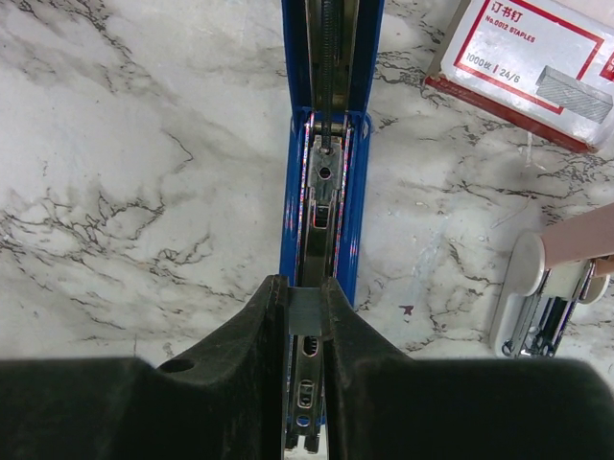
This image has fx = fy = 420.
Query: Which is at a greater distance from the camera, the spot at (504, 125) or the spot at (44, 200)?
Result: The spot at (44, 200).
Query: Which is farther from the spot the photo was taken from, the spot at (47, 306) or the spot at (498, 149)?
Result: The spot at (47, 306).
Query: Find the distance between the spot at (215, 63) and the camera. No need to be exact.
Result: 7 in.
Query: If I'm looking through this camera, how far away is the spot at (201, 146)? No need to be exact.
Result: 7 in.
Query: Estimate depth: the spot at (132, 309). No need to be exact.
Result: 8 in.
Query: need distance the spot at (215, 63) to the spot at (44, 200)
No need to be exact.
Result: 4 in.
